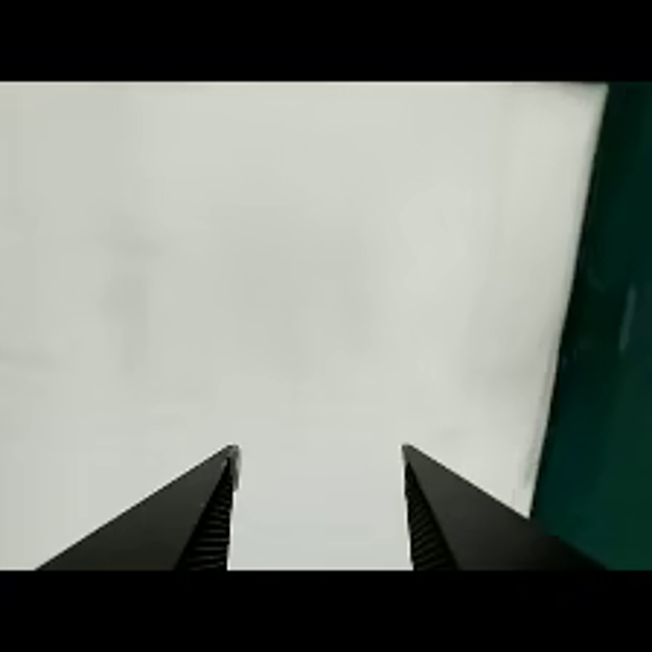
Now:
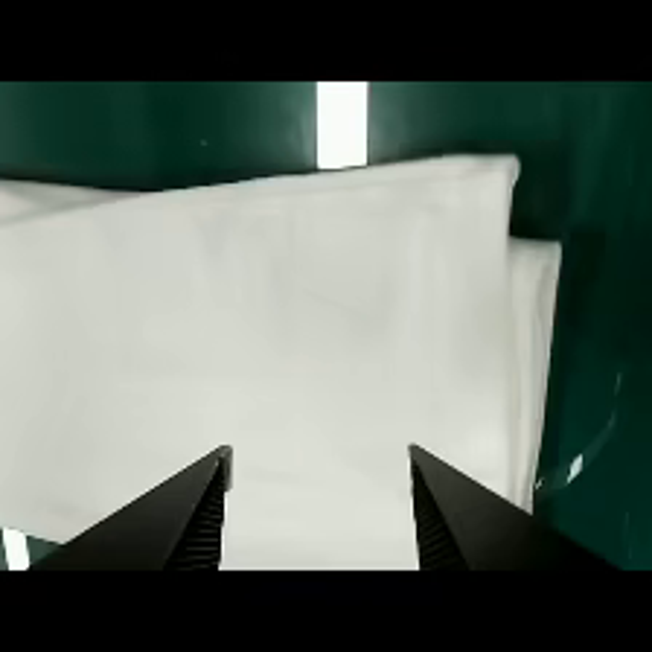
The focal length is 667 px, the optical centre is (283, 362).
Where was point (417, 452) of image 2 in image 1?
on the gripper
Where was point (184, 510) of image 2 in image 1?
on the gripper
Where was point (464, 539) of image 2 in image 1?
on the gripper
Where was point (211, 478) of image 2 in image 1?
on the gripper
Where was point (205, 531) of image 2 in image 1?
on the gripper
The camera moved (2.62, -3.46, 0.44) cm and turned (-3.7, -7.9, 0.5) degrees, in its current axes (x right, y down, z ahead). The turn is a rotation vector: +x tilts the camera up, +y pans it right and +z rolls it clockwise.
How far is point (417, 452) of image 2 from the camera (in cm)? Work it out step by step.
Same point in image 1: it moves with the camera, so can't triangulate
Estimated depth ≈ 15.9 cm
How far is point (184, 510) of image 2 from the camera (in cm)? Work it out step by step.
Same point in image 1: it moves with the camera, so can't triangulate
Estimated depth ≈ 13.1 cm
